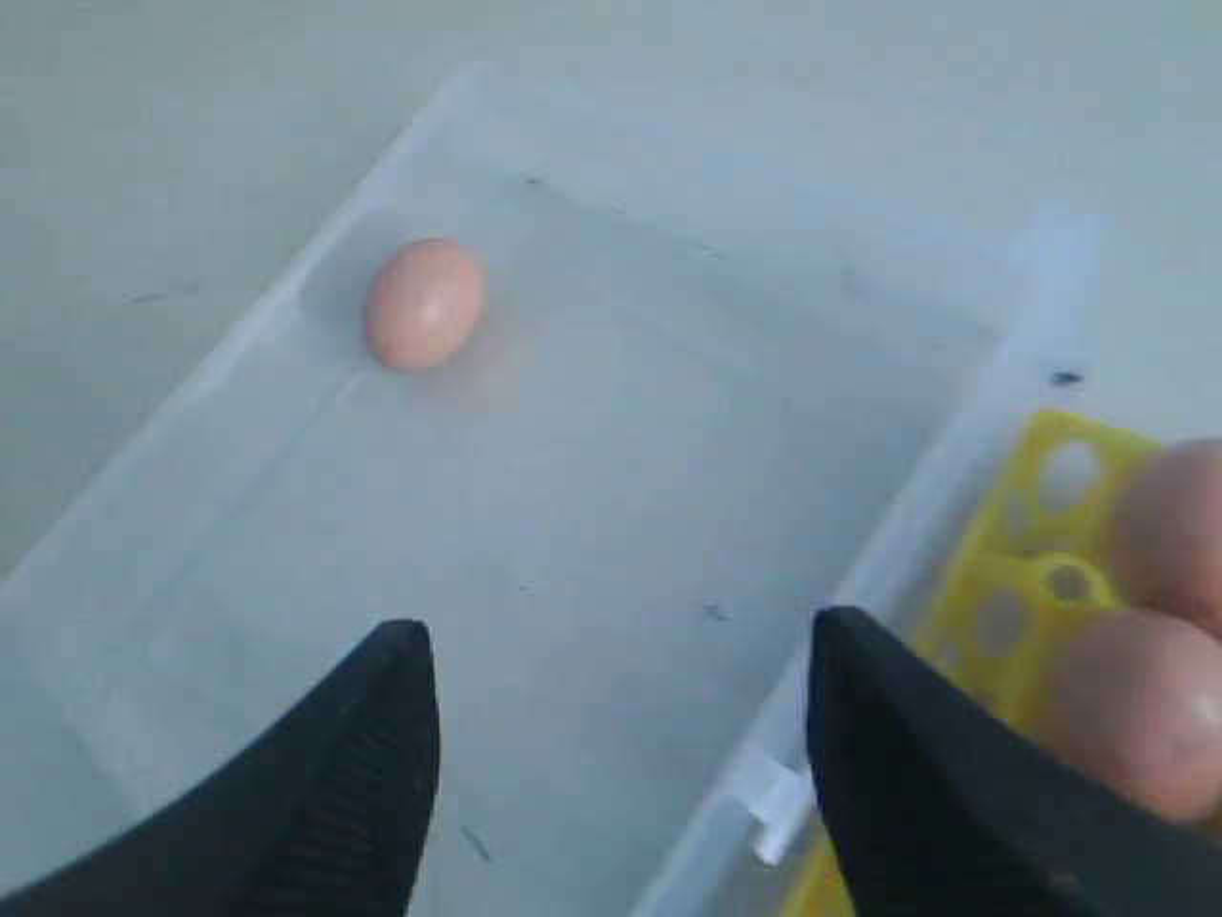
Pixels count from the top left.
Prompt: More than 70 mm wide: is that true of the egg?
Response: No.

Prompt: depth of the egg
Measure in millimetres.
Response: 348 mm.

